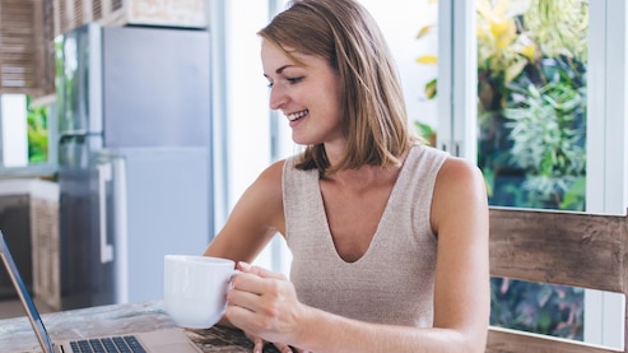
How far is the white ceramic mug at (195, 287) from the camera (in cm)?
102.0
